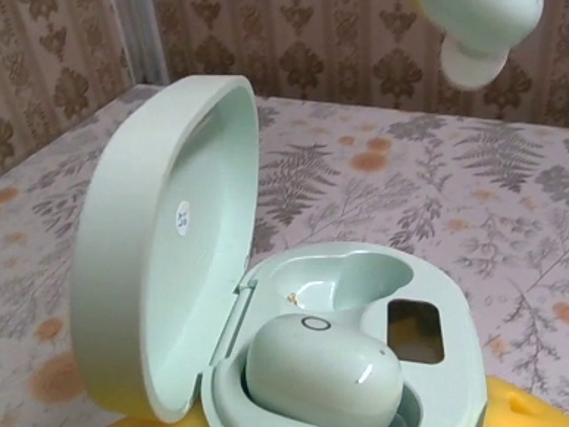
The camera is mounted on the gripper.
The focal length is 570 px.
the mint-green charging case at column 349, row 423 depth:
7 centimetres
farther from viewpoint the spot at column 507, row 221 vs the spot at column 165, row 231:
the spot at column 507, row 221
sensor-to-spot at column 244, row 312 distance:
9 centimetres
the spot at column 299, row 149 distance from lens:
66 centimetres
